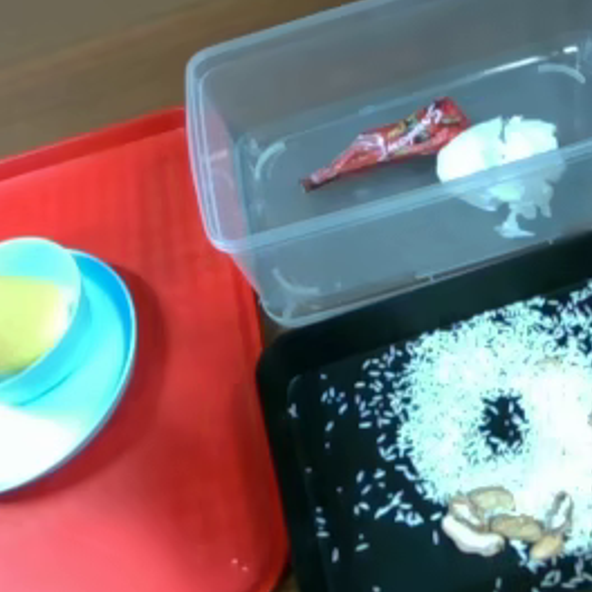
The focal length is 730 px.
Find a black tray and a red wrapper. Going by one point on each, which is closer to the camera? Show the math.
Black tray: at (438, 575), depth ≈ 39.0 cm
Red wrapper: at (413, 137), depth ≈ 55.2 cm
Compare the depths: 39.0 < 55.2
Closer: black tray
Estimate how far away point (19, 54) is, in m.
0.739
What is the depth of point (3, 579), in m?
0.434
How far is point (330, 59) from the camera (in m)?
0.550
